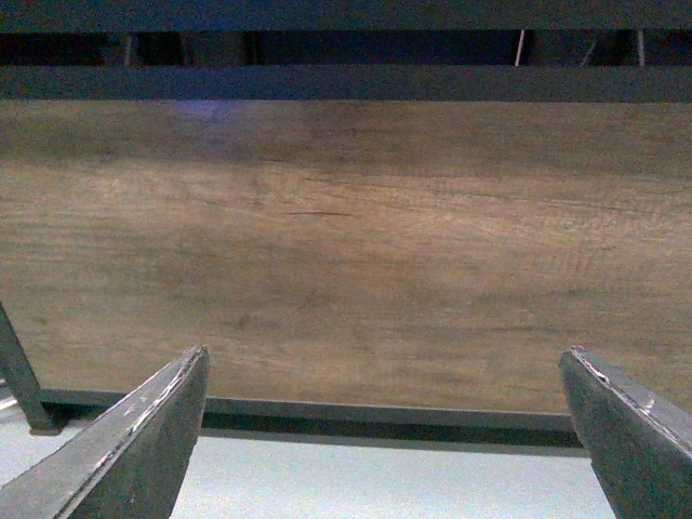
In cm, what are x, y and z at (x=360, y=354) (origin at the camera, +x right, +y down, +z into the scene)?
(1.8, 11.3, 54.5)

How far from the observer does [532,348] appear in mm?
517

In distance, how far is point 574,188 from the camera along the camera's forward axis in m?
0.412

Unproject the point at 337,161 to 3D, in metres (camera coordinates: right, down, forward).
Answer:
(-0.008, -0.099, 0.414)

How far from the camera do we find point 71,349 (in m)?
0.569

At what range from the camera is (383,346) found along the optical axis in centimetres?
53.5

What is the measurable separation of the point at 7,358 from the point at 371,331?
49.3 centimetres

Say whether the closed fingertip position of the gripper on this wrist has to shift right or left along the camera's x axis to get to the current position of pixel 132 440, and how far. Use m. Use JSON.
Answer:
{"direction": "left", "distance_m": 0.043}

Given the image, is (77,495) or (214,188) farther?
(214,188)

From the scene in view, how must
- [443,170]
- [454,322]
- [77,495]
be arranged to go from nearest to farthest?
[77,495] < [443,170] < [454,322]

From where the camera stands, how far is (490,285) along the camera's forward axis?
1.561ft

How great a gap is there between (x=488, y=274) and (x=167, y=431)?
431 mm

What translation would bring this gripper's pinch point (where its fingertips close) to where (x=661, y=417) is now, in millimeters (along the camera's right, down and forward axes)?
(47, 4, -27)

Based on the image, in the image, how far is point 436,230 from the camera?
0.444 meters

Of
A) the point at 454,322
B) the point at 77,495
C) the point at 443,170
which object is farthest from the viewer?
the point at 454,322

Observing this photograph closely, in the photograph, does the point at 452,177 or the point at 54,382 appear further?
the point at 54,382

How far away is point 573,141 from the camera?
1.278 feet

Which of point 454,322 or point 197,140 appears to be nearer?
point 197,140

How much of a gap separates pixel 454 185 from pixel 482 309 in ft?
0.516

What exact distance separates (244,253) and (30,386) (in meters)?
0.403

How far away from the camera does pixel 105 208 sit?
18.01 inches

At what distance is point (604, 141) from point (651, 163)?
0.171 ft

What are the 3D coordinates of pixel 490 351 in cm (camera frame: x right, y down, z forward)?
(17.6, 10.7, 52.6)

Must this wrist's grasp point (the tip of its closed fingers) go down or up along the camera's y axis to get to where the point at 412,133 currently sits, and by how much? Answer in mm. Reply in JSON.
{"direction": "up", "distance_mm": 143}

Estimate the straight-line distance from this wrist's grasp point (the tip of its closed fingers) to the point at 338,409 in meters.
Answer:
0.536

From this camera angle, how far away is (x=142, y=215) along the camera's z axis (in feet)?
1.506

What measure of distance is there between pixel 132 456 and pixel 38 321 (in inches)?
23.56
